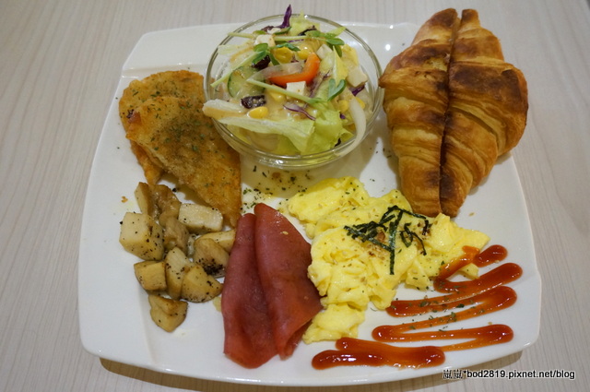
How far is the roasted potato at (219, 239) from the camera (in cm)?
32.8
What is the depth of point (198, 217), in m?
0.328
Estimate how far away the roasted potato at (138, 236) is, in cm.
32.8
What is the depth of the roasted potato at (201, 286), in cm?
31.6
